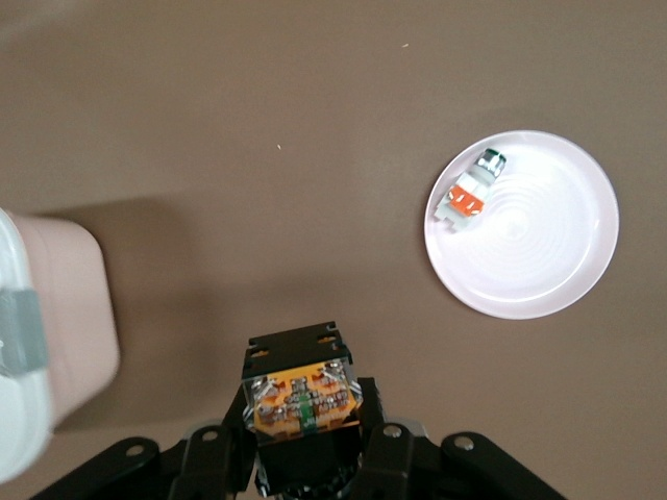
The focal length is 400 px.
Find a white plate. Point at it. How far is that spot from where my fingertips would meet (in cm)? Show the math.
Where the fingertips would meet: at (309, 398), depth ≈ 16.4 cm
White plate: at (538, 247), depth ≈ 40.8 cm
Ahead = object depth - fingertip depth = 40.8 - 16.4 = 24.4 cm
Right of the fingertips ≈ 21.7 cm
Down from the fingertips ≈ -6.4 cm
Distance = sqrt(ahead^2 + right^2 + down^2) = sqrt(24.4^2 + 21.7^2 + (-6.4)^2) = 33.3 cm
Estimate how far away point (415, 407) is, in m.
0.434
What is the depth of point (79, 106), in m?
0.453
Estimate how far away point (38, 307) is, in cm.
31.7
